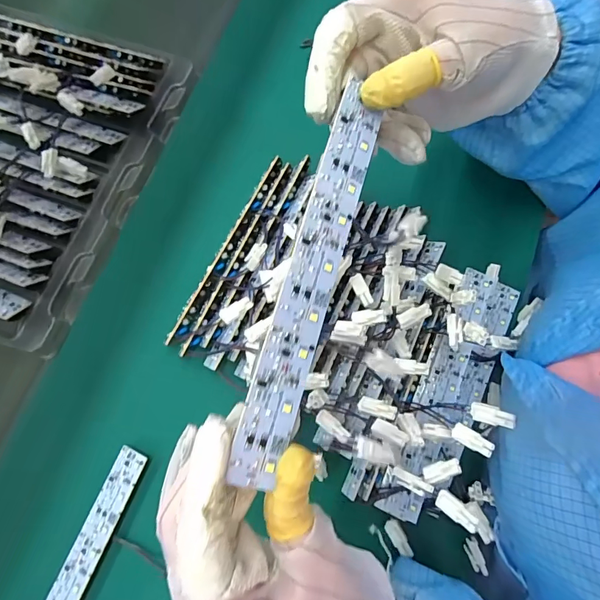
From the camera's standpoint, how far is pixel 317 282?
7.33 inches

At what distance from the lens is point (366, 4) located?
0.646 feet

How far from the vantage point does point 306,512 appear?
17.2cm

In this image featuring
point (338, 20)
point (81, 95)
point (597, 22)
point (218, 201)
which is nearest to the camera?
point (338, 20)

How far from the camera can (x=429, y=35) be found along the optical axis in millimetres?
199

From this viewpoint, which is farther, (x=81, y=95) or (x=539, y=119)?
(x=81, y=95)

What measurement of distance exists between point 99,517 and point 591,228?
446mm

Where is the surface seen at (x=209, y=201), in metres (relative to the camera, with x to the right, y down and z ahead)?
(-0.102, -0.111, 0.463)

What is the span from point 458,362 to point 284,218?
0.19 metres

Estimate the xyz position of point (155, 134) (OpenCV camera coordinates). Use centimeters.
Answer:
(-14.2, -16.3, 40.5)

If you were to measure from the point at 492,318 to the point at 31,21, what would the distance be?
0.55m

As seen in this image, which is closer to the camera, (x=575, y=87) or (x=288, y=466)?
(x=288, y=466)

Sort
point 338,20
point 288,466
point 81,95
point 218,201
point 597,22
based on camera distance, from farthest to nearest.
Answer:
point 218,201, point 81,95, point 597,22, point 338,20, point 288,466

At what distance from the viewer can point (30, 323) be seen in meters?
0.36

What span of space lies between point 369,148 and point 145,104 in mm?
292

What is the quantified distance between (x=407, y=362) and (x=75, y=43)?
17.99 inches

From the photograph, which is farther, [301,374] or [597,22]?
[597,22]

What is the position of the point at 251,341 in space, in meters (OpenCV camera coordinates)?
(-0.037, 0.031, 0.318)

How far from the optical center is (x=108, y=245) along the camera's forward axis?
0.38 meters

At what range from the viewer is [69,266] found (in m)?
0.36

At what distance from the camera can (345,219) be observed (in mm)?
193

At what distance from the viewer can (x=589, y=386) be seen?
0.22 metres

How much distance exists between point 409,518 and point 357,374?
4.12 inches
